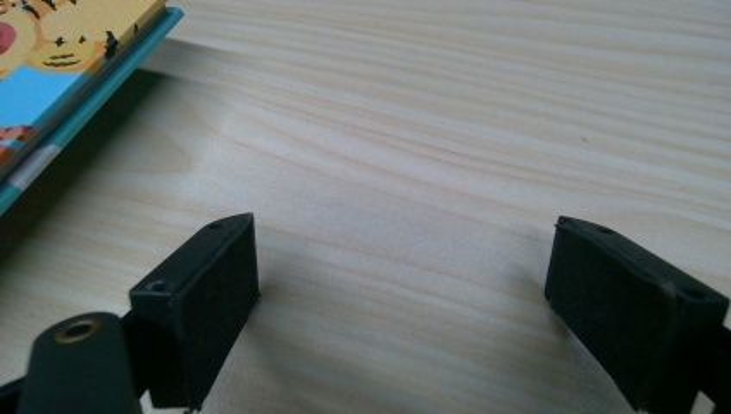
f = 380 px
How far apart are the surface at (x=562, y=309) and the surface at (x=328, y=388) in real space, point to point? Tell me briefly. The distance separating the surface at (x=562, y=309) and the surface at (x=328, y=388) is roughly 2.3 inches.
Guess how far the surface at (x=116, y=195) is from the lens. Tell me briefly. Relative to the camera, the surface at (x=116, y=195) sits at a depth of 4.6 inches.
The surface at (x=311, y=94) to the surface at (x=116, y=195), how far? Tell me briefly. The surface at (x=116, y=195) lies at a distance from the surface at (x=311, y=94) of about 2.9 inches.
Roughly how far is the surface at (x=180, y=256) from the surface at (x=562, y=361) in the actual scene? Tell me briefly. The surface at (x=180, y=256) and the surface at (x=562, y=361) are 3.6 inches apart.
Tell me how far into the scene the surface at (x=328, y=388) sits, measured from the camera. Tell me briefly. The surface at (x=328, y=388) appears at a camera distance of 3.5 inches.
What's the range from the camera to the surface at (x=180, y=256)? Tell me briefly. Along the camera's viewing axis, the surface at (x=180, y=256) is 2.7 inches out.
Is the distance from the camera to the surface at (x=311, y=94) smaller than the distance from the camera to the surface at (x=562, y=361)? no
the depth at the surface at (x=562, y=309)? Tell me briefly. Seen from the camera, the surface at (x=562, y=309) lies at a depth of 3.5 inches.
